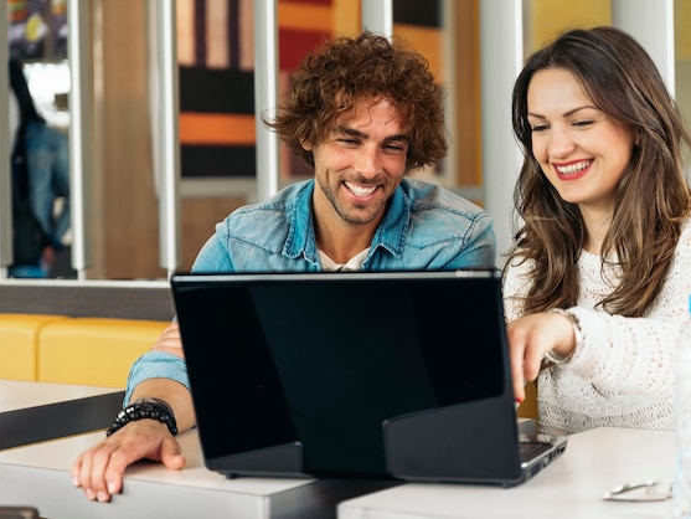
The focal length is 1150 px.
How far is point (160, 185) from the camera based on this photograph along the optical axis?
333 cm

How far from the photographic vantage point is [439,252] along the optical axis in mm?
2223

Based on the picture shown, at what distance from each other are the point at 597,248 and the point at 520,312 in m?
0.18

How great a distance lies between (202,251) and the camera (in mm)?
2284

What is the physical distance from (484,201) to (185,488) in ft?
5.38

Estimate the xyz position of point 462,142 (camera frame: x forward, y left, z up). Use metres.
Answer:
(6.49, -0.66, 0.66)

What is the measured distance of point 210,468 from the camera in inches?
55.0

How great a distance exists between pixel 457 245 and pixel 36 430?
2.85 feet

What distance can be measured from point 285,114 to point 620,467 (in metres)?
1.19

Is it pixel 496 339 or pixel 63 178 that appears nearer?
pixel 496 339

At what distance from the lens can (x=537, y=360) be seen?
131cm

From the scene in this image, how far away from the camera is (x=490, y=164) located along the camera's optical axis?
112 inches

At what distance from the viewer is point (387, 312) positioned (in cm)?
125

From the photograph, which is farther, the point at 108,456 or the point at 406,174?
the point at 406,174

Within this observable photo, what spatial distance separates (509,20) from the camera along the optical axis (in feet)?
9.21

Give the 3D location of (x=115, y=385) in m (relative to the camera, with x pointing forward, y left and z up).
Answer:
(2.97, 0.59, -0.32)

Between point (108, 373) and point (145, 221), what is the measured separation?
313 cm

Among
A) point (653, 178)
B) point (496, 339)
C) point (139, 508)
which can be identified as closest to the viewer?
point (496, 339)

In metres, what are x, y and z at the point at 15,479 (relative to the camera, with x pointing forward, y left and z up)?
(1.56, 0.45, -0.30)

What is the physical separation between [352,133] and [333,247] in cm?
25

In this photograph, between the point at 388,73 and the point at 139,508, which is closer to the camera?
the point at 139,508

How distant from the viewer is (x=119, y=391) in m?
2.31

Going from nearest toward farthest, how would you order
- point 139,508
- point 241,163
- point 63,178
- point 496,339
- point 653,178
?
point 496,339 < point 139,508 < point 653,178 < point 63,178 < point 241,163
